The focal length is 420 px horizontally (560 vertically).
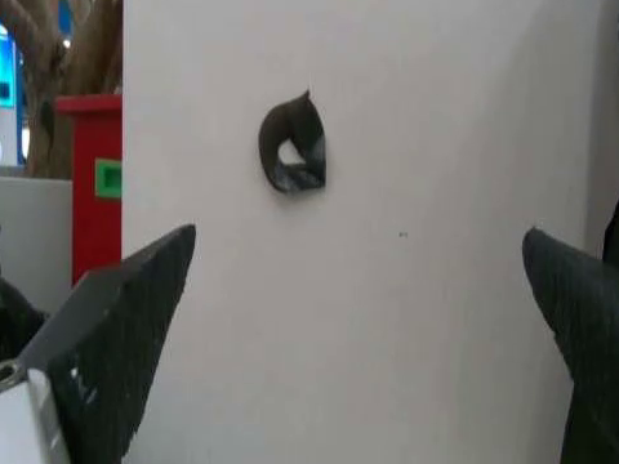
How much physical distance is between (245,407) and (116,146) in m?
0.327

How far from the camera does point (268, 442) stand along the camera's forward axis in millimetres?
412

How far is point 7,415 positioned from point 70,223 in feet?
2.095

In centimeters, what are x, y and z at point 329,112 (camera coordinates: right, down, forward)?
(1.9, -8.0, 37.9)

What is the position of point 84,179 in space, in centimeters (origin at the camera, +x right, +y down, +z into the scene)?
(-30.5, -5.3, 58.0)

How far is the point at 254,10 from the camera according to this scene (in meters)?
0.382

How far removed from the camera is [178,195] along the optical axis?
410 millimetres

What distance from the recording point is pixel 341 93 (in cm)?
37.5

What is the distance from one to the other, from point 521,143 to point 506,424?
0.189m

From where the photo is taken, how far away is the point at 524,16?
343mm

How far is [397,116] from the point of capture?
0.368m

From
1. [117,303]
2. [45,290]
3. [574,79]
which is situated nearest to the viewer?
[117,303]

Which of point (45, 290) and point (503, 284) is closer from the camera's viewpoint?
point (503, 284)

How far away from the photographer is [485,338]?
1.209 ft

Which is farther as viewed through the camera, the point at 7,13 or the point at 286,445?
the point at 7,13

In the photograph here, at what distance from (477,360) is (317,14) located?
27.2cm

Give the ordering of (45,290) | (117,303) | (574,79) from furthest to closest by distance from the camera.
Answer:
(45,290) → (574,79) → (117,303)

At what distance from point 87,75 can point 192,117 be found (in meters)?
0.478

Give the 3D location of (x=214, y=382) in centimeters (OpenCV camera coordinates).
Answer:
(-9.3, 11.2, 41.7)

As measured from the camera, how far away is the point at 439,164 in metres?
0.365

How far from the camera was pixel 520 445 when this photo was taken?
371 millimetres

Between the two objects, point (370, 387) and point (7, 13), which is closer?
point (370, 387)

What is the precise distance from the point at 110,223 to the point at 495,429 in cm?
50.3
